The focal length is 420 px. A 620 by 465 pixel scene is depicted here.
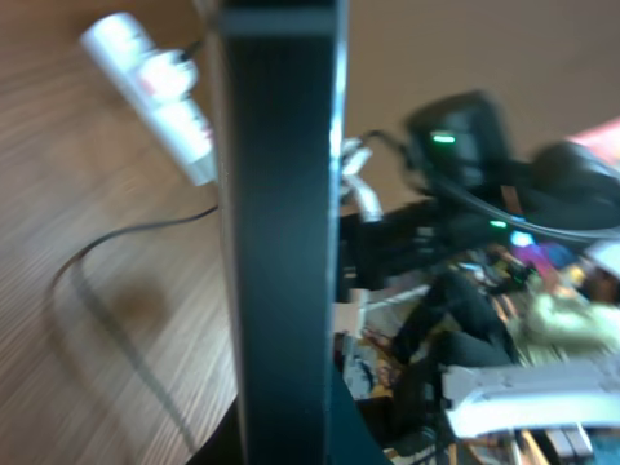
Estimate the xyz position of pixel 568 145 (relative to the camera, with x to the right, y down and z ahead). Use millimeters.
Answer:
(201, -68, 328)

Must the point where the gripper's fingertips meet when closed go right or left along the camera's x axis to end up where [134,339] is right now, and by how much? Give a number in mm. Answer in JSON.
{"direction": "left", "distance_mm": 148}

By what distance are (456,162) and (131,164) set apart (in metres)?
0.312

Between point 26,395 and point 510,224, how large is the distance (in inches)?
14.31

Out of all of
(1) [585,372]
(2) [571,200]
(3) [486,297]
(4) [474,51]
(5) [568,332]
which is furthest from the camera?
(3) [486,297]

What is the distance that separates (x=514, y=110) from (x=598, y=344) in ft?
3.989

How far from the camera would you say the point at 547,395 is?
41.7 centimetres

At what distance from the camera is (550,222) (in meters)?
0.303

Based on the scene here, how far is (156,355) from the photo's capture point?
1.209 ft

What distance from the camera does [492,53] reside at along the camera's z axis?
2.382ft

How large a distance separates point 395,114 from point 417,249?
54.4 centimetres

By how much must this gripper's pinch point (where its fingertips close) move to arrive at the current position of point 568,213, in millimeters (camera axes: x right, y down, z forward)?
(186, -47, 203)

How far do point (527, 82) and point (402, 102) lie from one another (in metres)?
0.217

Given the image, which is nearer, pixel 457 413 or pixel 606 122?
pixel 457 413

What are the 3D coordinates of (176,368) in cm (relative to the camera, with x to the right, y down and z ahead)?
(-12.3, 12.5, 38.1)

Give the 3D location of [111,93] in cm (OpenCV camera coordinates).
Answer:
(-20.9, -14.6, 43.5)

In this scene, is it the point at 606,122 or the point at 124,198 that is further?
the point at 606,122

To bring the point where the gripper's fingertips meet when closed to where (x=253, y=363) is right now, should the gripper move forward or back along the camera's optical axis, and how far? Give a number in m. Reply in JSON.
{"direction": "back", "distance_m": 0.041}

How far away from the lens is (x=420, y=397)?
1.558 feet

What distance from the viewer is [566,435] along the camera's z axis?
4.694ft

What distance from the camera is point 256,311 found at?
0.051 metres

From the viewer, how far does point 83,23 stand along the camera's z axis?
43.5cm

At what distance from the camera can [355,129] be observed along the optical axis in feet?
2.816

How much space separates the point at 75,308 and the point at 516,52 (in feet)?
2.499

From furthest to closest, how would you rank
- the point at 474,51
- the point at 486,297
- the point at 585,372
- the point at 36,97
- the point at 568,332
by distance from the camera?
the point at 486,297
the point at 568,332
the point at 474,51
the point at 585,372
the point at 36,97

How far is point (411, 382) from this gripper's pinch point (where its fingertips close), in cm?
44.3
